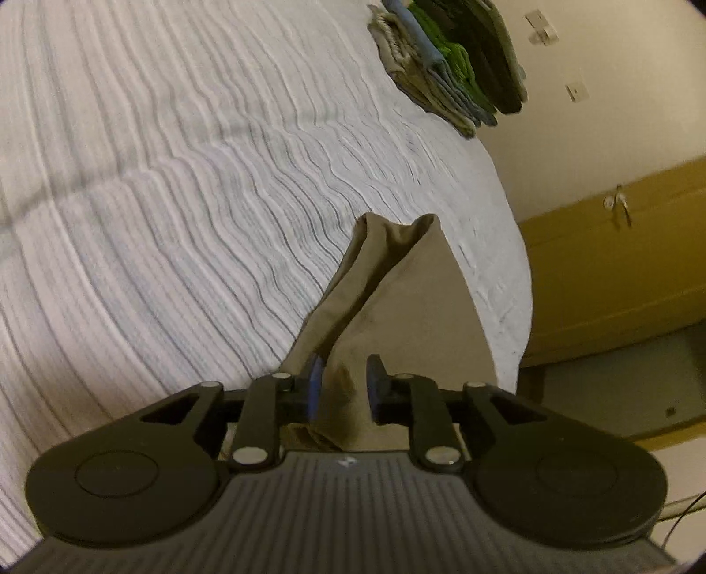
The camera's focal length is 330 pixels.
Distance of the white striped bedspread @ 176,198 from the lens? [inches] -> Roughly 7 inches.
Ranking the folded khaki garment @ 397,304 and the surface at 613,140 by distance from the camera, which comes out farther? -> The surface at 613,140.
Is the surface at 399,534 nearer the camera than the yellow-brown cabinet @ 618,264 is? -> Yes.
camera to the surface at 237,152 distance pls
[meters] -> Roughly 0.21 meters.
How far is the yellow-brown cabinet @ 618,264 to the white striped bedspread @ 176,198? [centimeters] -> Roughly 181 centimeters.
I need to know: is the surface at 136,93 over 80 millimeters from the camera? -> Yes.
